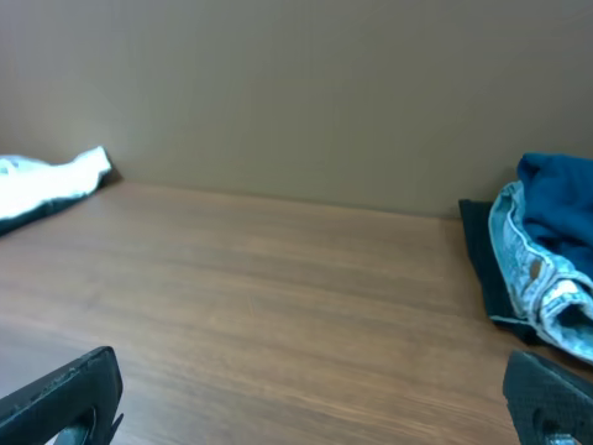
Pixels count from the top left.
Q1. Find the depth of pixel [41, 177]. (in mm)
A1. 745 mm

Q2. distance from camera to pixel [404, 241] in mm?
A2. 539 mm

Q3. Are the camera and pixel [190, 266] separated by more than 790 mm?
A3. no

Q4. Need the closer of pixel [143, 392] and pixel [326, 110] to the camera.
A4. pixel [143, 392]

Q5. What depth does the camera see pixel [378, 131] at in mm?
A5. 574 mm

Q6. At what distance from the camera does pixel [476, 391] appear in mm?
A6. 310 mm

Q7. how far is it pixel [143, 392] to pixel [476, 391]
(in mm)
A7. 266 mm

